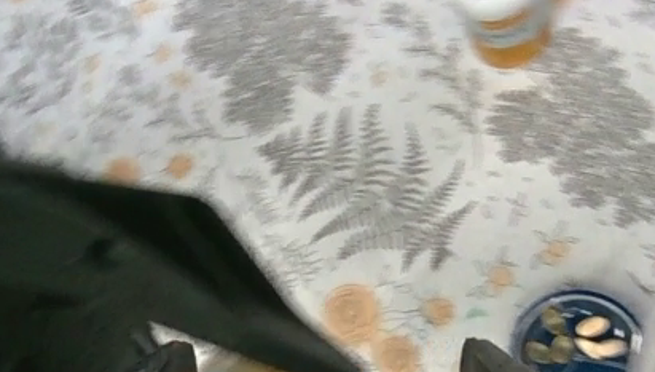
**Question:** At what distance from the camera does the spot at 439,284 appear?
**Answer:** 425 millimeters

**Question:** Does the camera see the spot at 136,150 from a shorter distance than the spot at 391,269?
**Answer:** no

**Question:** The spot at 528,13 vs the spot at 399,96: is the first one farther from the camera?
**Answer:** no

